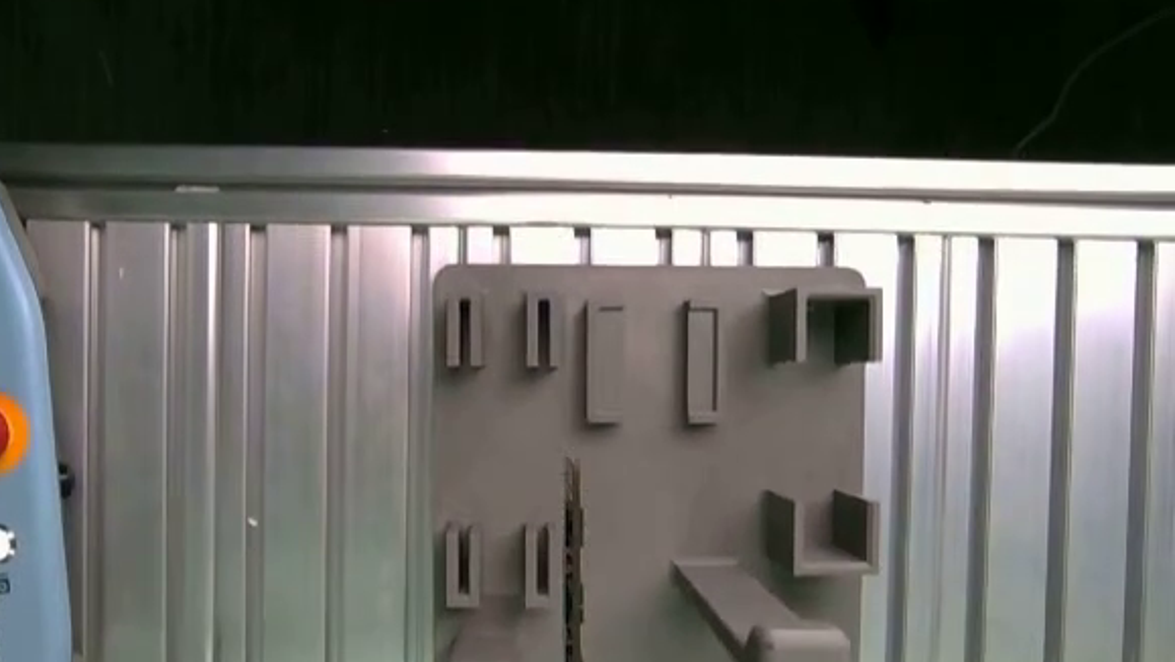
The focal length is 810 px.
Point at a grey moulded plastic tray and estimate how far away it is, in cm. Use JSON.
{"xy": [699, 390], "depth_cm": 37.5}
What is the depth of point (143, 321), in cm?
38.9
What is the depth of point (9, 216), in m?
0.358
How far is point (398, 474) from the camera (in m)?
0.391
